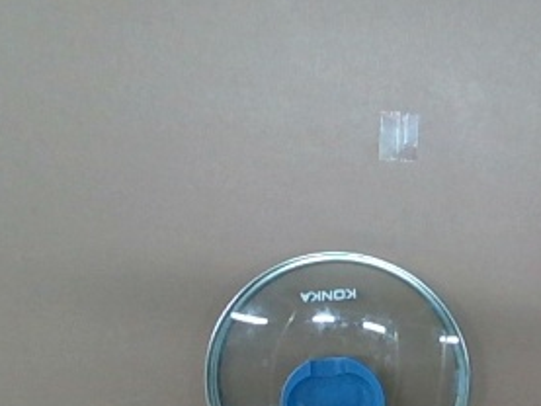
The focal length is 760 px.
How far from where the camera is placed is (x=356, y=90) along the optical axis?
0.48 meters

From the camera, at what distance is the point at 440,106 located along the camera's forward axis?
472 millimetres

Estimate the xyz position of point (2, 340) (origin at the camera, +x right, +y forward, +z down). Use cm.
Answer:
(-17.1, 52.3, 9.1)

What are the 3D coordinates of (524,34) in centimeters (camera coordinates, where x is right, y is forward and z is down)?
(15.7, 46.2, -10.5)

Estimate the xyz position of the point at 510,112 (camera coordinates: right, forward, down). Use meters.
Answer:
(0.150, 0.465, -0.058)

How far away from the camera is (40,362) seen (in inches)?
20.47

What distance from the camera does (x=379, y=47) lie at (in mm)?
477

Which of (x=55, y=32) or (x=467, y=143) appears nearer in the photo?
(x=467, y=143)

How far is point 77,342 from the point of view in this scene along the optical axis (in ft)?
1.69

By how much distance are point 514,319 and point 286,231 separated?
0.16m

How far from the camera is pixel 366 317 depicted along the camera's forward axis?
0.48 m

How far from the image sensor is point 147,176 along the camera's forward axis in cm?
50.4

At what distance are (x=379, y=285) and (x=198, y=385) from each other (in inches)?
5.38

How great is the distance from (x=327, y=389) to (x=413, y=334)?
0.243ft

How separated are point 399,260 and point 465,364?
8.0 cm

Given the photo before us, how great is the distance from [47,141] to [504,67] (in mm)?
290

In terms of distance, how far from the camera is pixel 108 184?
0.51m

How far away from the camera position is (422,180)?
475mm

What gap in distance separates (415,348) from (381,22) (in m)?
0.21

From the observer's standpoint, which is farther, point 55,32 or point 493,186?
point 55,32
